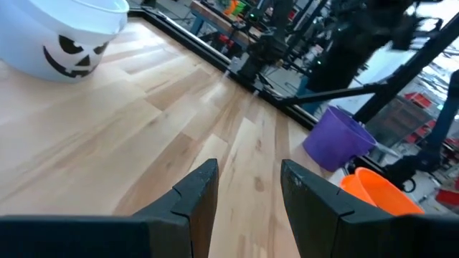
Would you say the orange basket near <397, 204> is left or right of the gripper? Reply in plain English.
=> Going by the photo, right.
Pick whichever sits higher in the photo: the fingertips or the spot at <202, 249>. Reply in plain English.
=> The fingertips are higher in the photo.
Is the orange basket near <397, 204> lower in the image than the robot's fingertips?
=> Yes.
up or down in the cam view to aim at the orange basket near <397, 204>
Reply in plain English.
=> Down, toward the orange basket near <397, 204>.
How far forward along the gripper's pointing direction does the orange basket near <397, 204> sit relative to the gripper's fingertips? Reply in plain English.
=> 198 mm from the fingertips.
